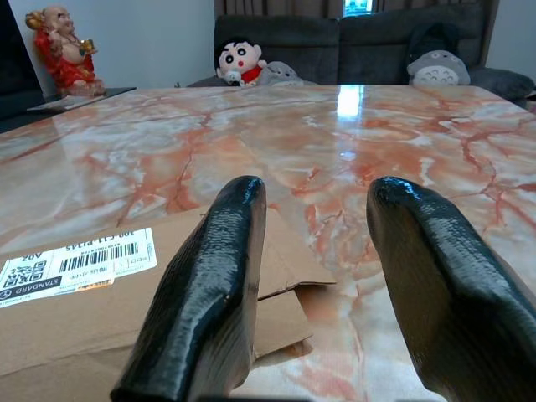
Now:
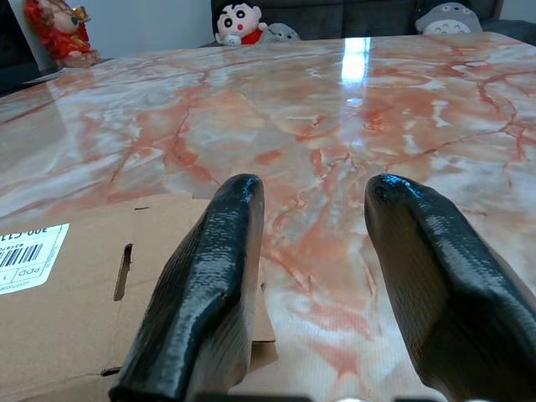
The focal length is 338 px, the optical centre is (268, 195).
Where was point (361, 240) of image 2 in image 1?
[351, 303]
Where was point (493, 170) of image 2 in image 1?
hidden
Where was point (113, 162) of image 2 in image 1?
[118, 208]
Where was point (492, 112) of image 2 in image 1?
[475, 172]
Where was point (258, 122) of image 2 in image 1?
[256, 172]
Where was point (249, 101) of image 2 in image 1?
[248, 149]
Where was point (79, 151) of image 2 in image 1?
[84, 194]
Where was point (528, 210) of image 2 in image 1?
hidden
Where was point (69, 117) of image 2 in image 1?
[75, 157]
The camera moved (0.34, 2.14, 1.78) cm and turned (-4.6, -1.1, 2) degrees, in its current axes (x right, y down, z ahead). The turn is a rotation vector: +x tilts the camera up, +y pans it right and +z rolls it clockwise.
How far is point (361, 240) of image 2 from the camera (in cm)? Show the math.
Match in image 1: (351, 303)
Lens distortion: small
Corrected for the turn = (351, 303) rotated by (4.6, 1.1, -2) degrees = (359, 271)
Disparity in y = 271 - 240 = 31 px
Pixels from centre = 271 - 195 = 76 px
Depth = (focal length * move down - pixels from centre * move ahead) / disparity = (338 * 2.14 - 76 * 1.78) / 31 = (723.32 - 135.28) / 31 = 588.04 / 31 = 19.0 cm
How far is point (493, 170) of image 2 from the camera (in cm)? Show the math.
Match in image 1: hidden, so can't triangulate
Estimated depth: about 23.8 cm
